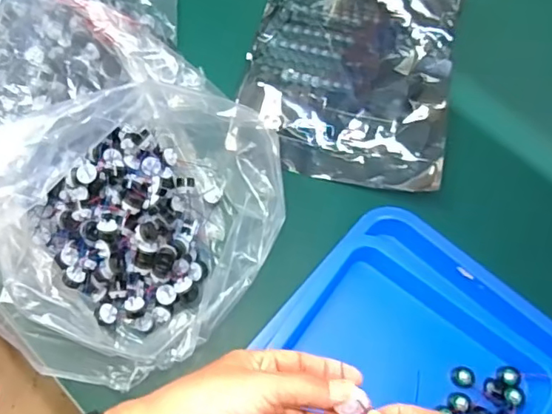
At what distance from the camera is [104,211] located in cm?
56.0

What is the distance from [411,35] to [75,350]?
0.56m

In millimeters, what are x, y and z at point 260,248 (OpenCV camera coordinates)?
(-21, 44, 593)

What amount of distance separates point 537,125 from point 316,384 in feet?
2.38

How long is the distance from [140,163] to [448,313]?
382mm

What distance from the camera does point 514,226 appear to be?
2.596 ft

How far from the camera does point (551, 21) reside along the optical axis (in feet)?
2.88

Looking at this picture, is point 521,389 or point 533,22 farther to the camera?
point 533,22

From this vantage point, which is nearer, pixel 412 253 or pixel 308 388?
pixel 308 388

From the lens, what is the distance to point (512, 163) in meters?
0.79

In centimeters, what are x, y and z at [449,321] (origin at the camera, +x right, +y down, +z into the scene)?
(18.4, 12.6, 64.3)

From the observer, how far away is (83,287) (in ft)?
1.91

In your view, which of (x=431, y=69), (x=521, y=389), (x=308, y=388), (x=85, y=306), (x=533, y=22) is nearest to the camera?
(x=308, y=388)

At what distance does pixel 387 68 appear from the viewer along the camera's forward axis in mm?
723

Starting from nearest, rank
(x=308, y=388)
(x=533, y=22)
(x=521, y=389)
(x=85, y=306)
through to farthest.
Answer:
(x=308, y=388), (x=85, y=306), (x=521, y=389), (x=533, y=22)

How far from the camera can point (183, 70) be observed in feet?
2.06

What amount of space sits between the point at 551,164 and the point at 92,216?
71.3 centimetres

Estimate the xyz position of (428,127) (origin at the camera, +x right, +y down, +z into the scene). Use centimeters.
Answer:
(18.0, -9.9, 70.3)

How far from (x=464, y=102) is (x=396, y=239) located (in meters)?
0.42

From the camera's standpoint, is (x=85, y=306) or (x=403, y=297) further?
(x=403, y=297)

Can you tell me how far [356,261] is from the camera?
2.103 feet

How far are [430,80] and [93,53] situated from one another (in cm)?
42.1

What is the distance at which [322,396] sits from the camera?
1.118ft
